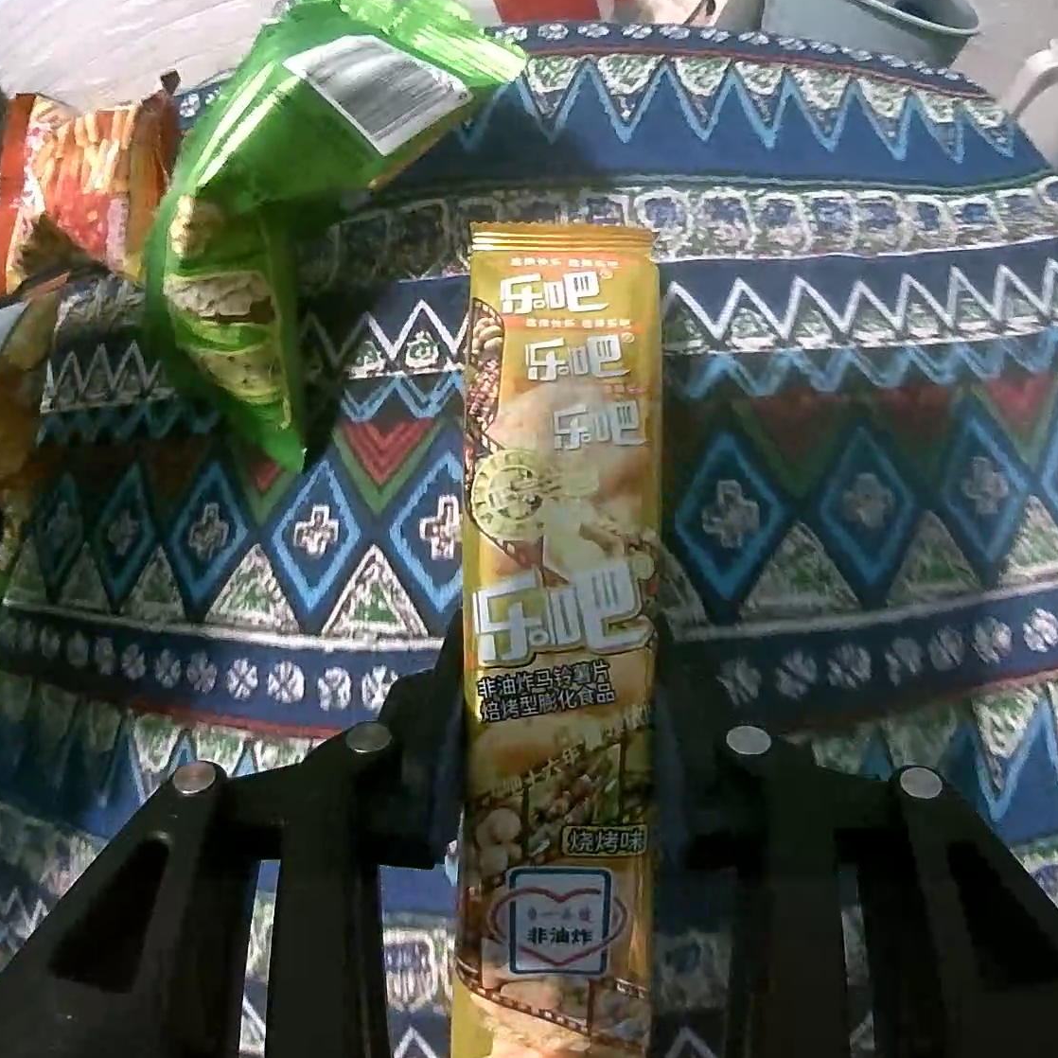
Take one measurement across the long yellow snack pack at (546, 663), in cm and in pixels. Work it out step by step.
Actual size ≈ 3.2 cm
Edges: (464, 662), (656, 666)
Apparent size = sqrt((656 - 464)^2 + (666 - 662)^2) = 192 px
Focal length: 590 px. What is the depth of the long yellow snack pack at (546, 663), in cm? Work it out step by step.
Distance = focal length * actual size / apparent size = 590 * 3.2 / 192 = 9.8 cm
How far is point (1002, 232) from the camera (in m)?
0.134
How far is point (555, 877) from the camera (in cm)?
8.3
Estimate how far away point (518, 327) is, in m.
0.107
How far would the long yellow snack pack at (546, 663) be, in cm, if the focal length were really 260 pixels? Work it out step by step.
Distance = focal length * actual size / apparent size = 260 * 3.2 / 192 = 4.3 cm
